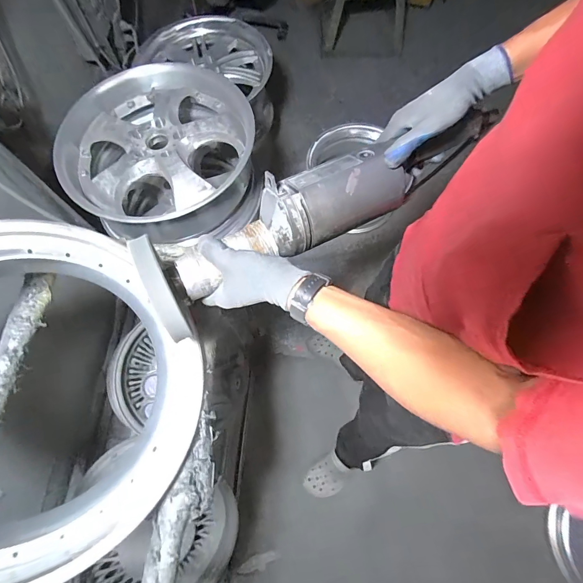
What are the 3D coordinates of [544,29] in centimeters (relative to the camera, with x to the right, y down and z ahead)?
(27.6, -29.0, 38.0)

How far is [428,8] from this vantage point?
157.9 cm

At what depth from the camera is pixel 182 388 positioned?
1.701 ft

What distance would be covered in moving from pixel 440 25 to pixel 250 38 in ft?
3.698

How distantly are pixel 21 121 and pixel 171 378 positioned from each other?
748mm

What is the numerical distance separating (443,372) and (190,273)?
0.300 m

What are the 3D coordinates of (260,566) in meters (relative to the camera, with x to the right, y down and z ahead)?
(-0.100, 0.814, 1.046)

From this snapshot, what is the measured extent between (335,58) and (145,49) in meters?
0.900

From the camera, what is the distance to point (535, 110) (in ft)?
0.722

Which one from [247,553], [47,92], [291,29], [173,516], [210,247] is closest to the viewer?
[210,247]

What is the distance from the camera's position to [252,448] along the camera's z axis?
111.4 cm

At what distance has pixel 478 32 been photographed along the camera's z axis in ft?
5.746

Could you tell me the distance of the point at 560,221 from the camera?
0.192 metres

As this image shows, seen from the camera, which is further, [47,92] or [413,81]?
[413,81]

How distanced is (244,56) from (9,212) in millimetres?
896

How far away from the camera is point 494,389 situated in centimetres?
28.9

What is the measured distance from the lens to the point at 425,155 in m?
0.512

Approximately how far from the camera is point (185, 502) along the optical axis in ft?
1.545

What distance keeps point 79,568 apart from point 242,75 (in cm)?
127.1

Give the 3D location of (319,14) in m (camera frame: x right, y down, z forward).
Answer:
(0.127, -1.356, 1.575)

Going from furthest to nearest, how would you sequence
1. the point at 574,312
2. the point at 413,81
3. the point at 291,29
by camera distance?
the point at 413,81 > the point at 291,29 > the point at 574,312

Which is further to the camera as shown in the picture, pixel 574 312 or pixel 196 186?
pixel 196 186
